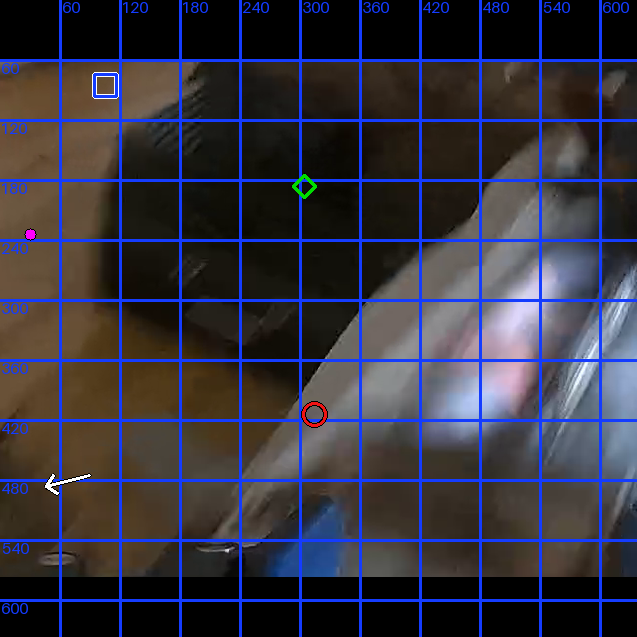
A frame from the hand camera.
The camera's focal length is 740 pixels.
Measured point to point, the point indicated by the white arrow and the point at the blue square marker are one thousand one hundred eighteen millimetres apart.
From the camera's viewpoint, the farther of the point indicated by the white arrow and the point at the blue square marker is the point at the blue square marker.
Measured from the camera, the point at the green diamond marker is eight hundred seventy-nine millimetres away.
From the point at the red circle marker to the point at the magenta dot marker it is eight hundred eighty-seven millimetres.
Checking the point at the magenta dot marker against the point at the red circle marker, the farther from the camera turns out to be the point at the magenta dot marker.
